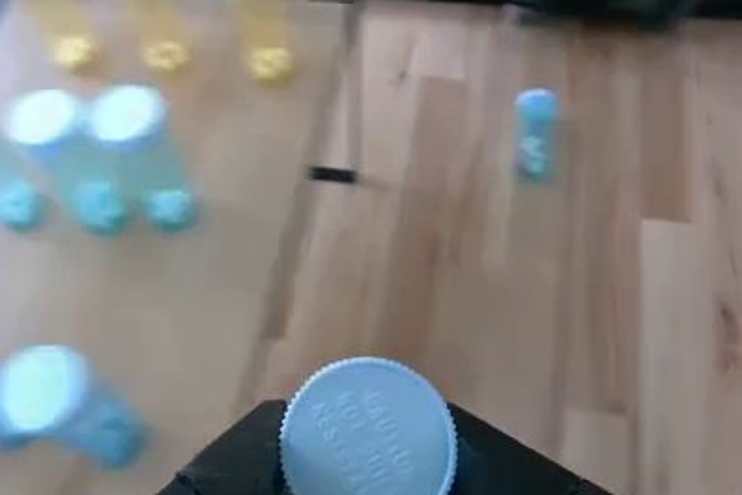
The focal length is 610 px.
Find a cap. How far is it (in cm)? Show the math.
Position in the image: (369, 439)
Edge pixels: (281, 448), (455, 448)
Size in the image = 455 − 281 = 174 px
Actual size ≈ 2.5 cm
Depth = focal length × actual size ÷ size in the image = 610 × 2.5 ÷ 174 = 8.8 cm
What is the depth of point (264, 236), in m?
0.260
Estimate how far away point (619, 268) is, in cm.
39.7
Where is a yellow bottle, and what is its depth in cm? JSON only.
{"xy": [264, 15], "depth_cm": 27.1}
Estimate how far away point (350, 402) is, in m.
0.090
